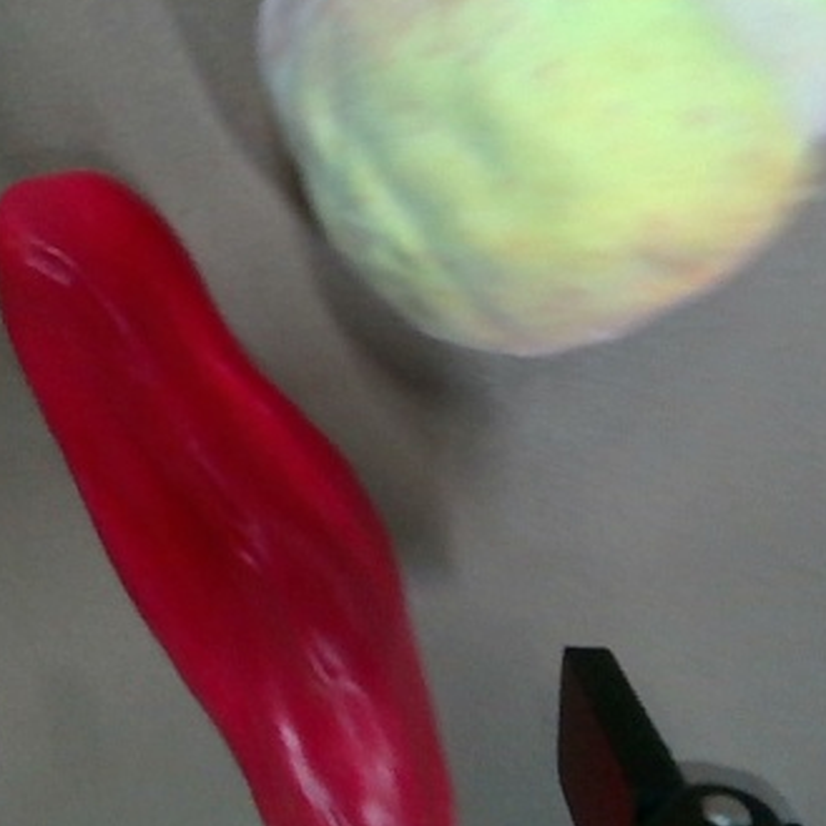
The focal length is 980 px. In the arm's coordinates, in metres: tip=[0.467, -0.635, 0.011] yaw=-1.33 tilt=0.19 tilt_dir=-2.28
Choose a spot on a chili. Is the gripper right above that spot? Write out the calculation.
Chili: at (217, 551)
Spot straight below the gripper: (275, 702)
Offset right in the image ≈ -0.008 m
Offset up in the image ≈ 0.034 m
Image right, in the arm's axes = (cos(yaw), sin(yaw)) = (cos(-1.33), sin(-1.33)) = (0.238, -0.971)
Image up, in the arm's axes = (-sin(yaw), cos(yaw)) = (0.971, 0.238)
Move = offset right · image right + offset up · image up = -0.008 · (0.238, -0.971) + 0.034 · (0.971, 0.238) = (0.031, 0.016) m
Target = tip + move = (0.467, -0.635) + (0.031, 0.016) = (0.498, -0.619) m
Length of the move = √(0.031² + 0.016²) = 0.035 m
Lined up (within 0.02 m)? 0.035 ≥ 0.02, so no
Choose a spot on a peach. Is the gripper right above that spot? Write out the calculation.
Peach: at (593, 48)
Spot straight below the gripper: (275, 702)
Offset right in the image ≈ 0.038 m
Offset up in the image ≈ 0.105 m
Image right, in the arm's axes = (cos(yaw), sin(yaw)) = (cos(-1.33), sin(-1.33)) = (0.238, -0.971)
Image up, in the arm's axes = (-sin(yaw), cos(yaw)) = (0.971, 0.238)
Move = offset right · image right + offset up · image up = 0.038 · (0.238, -0.971) + 0.105 · (0.971, 0.238) = (0.111, -0.012) m
Target = tip + move = (0.467, -0.635) + (0.111, -0.012) = (0.578, -0.647) m
Length of the move = √(0.111² + (-0.012)²) = 0.112 m
Lined up (within 0.02 m)? 0.112 ≥ 0.02, so no
